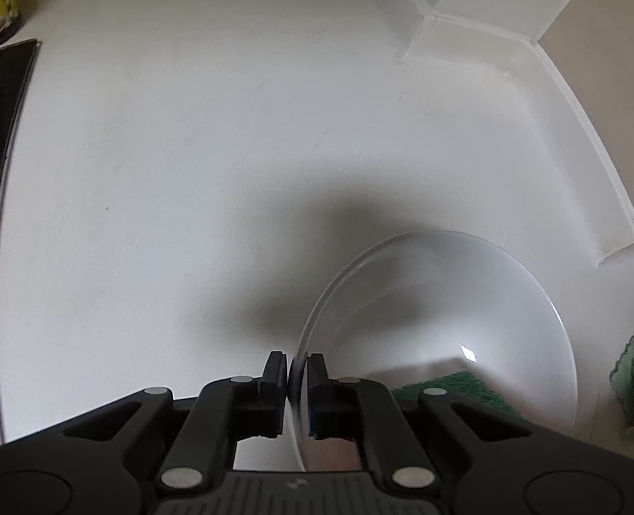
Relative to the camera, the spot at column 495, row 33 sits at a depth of 13.3 in.
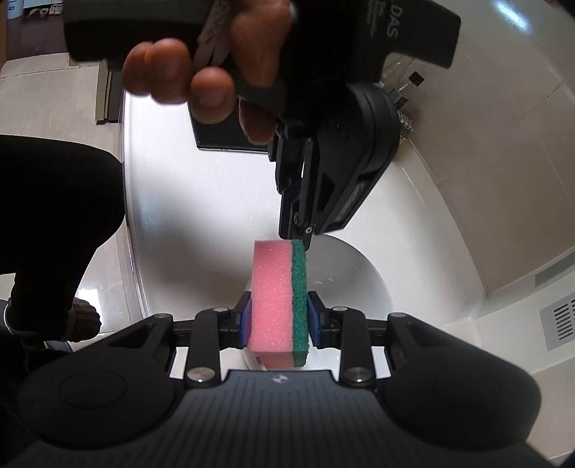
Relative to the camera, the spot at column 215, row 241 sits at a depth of 11.0 in.
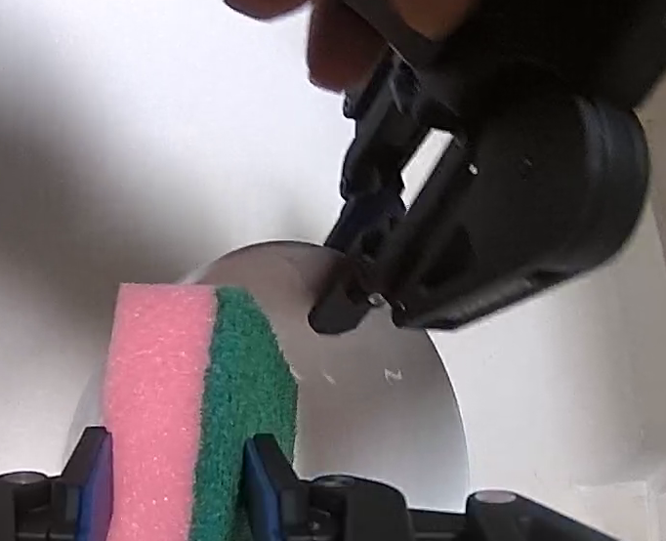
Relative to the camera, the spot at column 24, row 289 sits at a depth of 9.9 in.
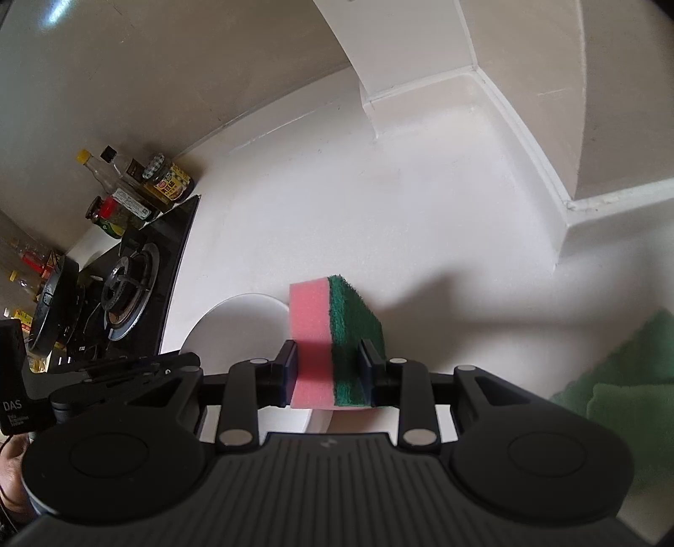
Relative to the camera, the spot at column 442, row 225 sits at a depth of 11.5 in.
